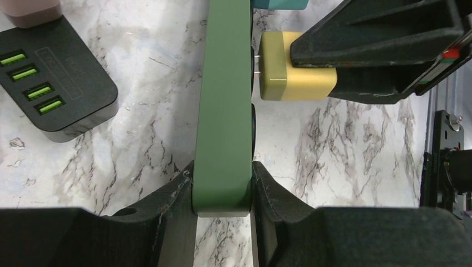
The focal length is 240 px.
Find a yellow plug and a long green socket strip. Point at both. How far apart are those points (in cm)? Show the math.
Yellow plug: at (290, 83), depth ≈ 14.3 cm
Long green socket strip: at (223, 157), depth ≈ 11.8 cm
Gap in the image plane ≈ 5.6 cm
Depth gap = 14.3 - 11.8 = 2.5 cm
Distance = sqrt(gap in the image plane^2 + depth gap^2) = sqrt(5.6^2 + 2.5^2) = 6.1 cm
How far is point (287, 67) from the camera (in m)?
0.14
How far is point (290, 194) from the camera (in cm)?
9.2
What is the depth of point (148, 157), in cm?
18.2
